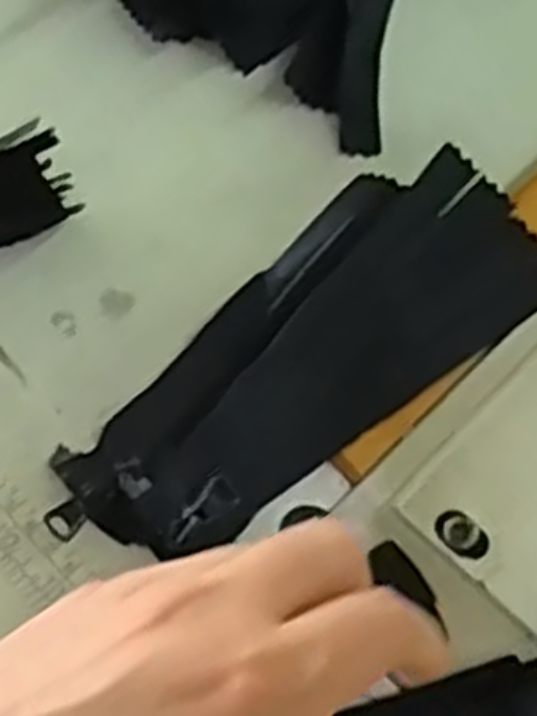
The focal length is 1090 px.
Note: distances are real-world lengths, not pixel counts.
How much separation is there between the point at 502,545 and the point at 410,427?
5.2 cm

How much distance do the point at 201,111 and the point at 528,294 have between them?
15.5 cm

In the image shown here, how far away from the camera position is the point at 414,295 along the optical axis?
15.26 inches

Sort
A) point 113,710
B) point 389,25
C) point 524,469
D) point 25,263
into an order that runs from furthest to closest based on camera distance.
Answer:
1. point 389,25
2. point 25,263
3. point 524,469
4. point 113,710

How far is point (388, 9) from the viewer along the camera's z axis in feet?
1.535

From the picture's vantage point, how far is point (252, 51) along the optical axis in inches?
18.16

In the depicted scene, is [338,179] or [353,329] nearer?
[353,329]

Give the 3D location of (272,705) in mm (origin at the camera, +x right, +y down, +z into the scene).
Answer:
(1, 75, 235)

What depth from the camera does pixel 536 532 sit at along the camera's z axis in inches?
13.94

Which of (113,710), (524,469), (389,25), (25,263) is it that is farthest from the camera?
(389,25)

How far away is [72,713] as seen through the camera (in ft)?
0.768

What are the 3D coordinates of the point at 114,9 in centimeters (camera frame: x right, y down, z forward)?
(-6.8, -15.5, 48.0)

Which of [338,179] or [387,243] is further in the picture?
[338,179]

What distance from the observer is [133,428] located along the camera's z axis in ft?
1.251

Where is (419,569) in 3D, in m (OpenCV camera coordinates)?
(0.048, 0.068, 0.359)

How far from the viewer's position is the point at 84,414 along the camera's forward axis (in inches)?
15.36

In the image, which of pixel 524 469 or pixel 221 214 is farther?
pixel 221 214

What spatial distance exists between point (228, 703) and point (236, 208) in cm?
23.7

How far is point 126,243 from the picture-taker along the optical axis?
0.424m

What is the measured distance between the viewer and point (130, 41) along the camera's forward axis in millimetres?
473

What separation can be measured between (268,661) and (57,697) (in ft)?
0.157

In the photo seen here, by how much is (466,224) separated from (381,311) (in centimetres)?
4.6

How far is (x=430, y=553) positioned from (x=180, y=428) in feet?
0.302
